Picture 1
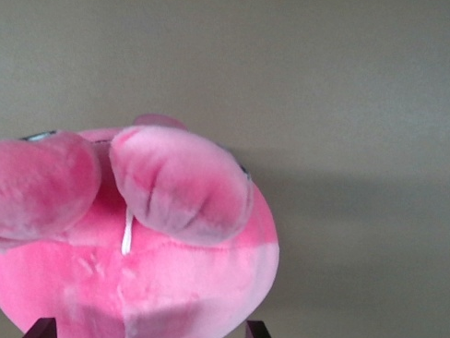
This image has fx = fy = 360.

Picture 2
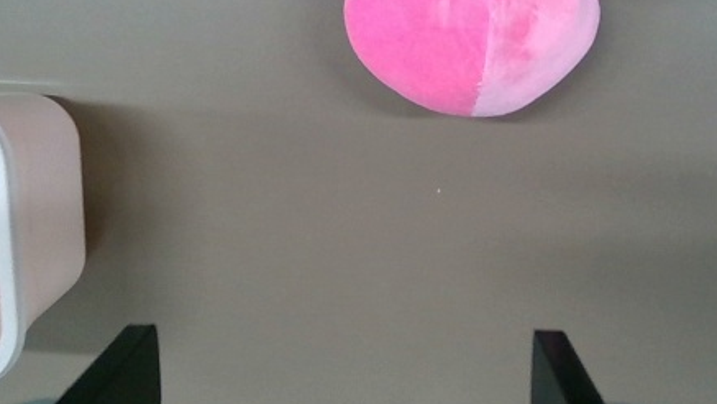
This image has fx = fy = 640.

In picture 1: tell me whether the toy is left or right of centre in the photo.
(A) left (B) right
A
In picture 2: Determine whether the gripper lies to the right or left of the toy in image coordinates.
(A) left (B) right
A
